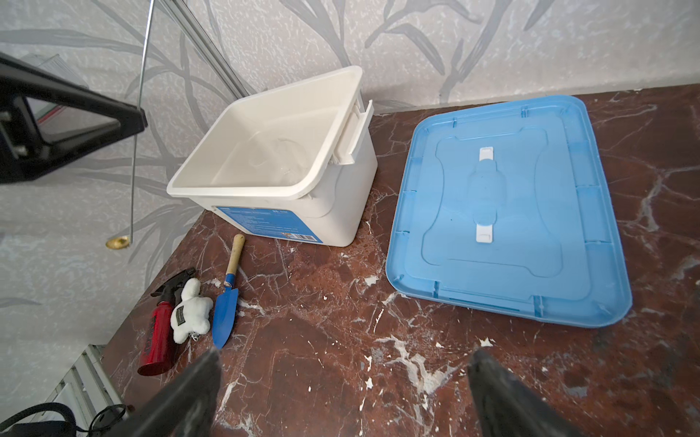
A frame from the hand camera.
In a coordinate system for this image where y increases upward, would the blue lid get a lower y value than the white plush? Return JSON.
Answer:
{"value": "no"}
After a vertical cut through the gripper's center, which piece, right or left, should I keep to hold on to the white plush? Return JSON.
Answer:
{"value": "left"}
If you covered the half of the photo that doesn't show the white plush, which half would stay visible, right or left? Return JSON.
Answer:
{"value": "left"}
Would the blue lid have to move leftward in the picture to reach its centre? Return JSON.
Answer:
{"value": "yes"}
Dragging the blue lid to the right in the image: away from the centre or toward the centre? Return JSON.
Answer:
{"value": "away from the centre"}
